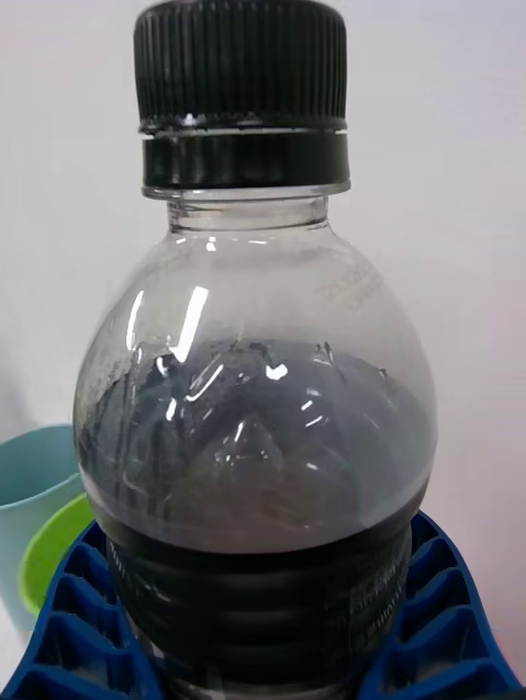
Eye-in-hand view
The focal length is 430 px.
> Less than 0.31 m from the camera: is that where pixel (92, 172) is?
No.
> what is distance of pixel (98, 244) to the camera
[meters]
0.467
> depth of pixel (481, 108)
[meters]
0.245
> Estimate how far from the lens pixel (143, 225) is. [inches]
16.4
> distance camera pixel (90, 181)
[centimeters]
43.4
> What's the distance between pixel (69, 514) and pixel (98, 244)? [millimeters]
277
